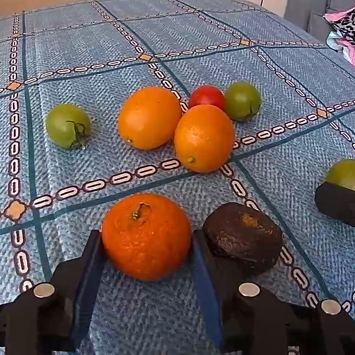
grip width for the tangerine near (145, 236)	4 cm
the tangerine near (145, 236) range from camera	10 cm
